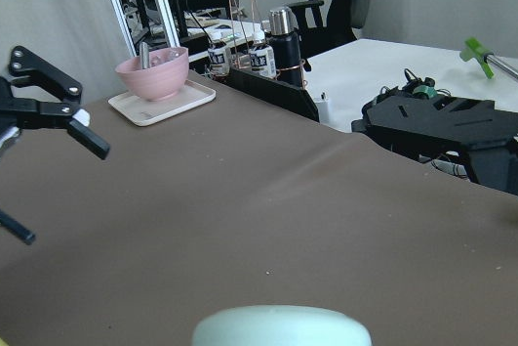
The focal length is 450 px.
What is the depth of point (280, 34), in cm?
112.5
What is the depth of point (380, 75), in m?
1.281
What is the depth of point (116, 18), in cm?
182.4
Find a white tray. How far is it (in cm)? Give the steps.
Location: (142, 112)
Endpoints: (120, 112), (215, 93)
Apparent size = sqrt((215 - 120)^2 + (112 - 93)^2) = 97 px
Actual size: about 25.6 cm
Depth = focal length * actual size / apparent size = 450 * 25.6 / 97 = 118.8 cm
